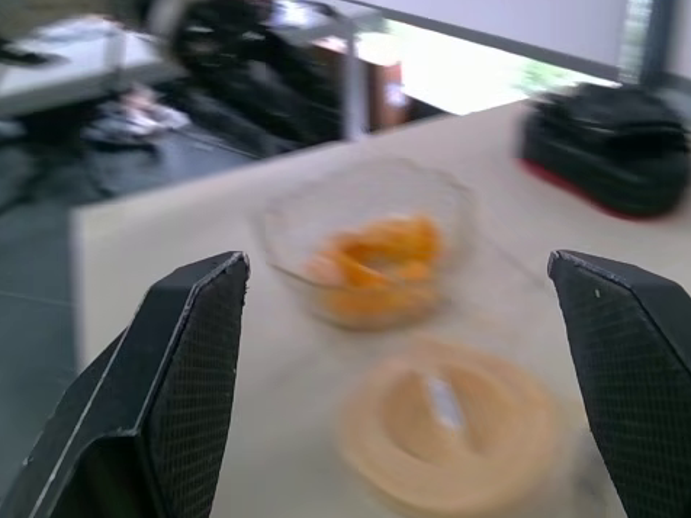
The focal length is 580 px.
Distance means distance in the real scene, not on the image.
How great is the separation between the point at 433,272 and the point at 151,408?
0.447m

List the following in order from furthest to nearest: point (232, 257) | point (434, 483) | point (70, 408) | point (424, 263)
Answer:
point (424, 263) → point (434, 483) → point (232, 257) → point (70, 408)

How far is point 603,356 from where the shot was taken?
0.274 feet

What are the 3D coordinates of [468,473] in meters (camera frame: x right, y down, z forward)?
(0.072, 0.126, 0.341)

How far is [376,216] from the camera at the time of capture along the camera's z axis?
0.592m

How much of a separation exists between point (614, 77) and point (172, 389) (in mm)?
1109

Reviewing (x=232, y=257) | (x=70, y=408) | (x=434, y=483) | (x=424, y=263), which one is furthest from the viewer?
(x=424, y=263)

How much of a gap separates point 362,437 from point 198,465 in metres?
0.306

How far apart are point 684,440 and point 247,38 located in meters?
0.344

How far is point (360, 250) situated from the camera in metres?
0.523

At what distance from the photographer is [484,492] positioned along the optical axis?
1.092 ft

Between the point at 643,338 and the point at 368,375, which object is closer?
the point at 643,338

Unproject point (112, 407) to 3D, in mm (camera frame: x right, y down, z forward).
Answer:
(-24, 15, 61)

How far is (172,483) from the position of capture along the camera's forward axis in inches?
2.57

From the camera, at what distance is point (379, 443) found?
0.360 metres

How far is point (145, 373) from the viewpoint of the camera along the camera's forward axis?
64 mm

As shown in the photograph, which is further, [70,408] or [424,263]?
[424,263]

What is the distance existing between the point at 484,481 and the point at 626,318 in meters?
0.291

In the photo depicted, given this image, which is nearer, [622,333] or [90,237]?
[622,333]

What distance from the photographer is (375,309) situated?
0.459 metres

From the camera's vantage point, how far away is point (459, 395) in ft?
1.269

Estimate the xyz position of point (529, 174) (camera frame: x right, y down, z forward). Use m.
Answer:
(0.216, -0.099, 0.666)
